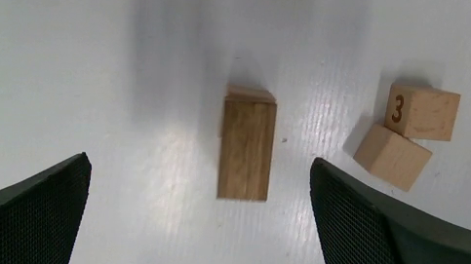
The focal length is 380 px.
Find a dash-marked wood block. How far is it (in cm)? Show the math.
Position in the image: (248, 130)
Opposite edges: (221, 141), (272, 146)
Size in pixels = sqrt((272 - 221)^2 + (146 - 141)^2) = 51 px
Physical size: about 2.9 cm
Depth = focal length * physical size / size in pixels = 380 * 2.9 / 51 = 21.6 cm
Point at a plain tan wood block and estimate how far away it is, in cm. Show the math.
Position in the image: (391, 157)
Opposite edges: (380, 178), (402, 136)
Size in pixels = sqrt((402 - 380)^2 + (178 - 136)^2) = 47 px
Physical size: about 3.0 cm
Depth = focal length * physical size / size in pixels = 380 * 3.0 / 47 = 24.3 cm
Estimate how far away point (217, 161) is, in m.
0.267
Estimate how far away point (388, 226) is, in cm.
8.2
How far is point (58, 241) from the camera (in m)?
0.121
